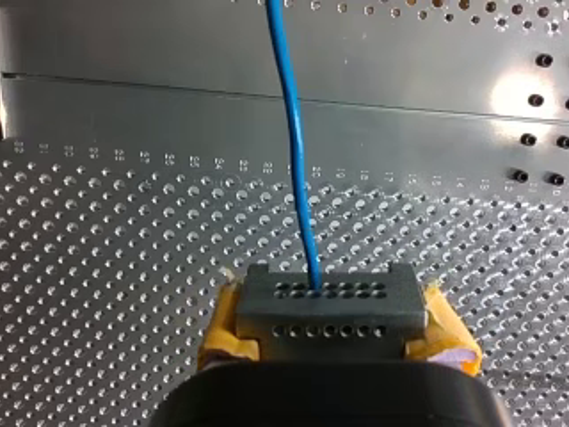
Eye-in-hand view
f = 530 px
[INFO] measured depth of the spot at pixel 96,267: 47.4 cm
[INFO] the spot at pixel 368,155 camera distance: 43.3 cm
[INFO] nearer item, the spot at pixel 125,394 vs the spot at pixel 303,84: the spot at pixel 303,84
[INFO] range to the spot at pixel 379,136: 42.8 cm
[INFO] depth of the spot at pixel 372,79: 41.6 cm
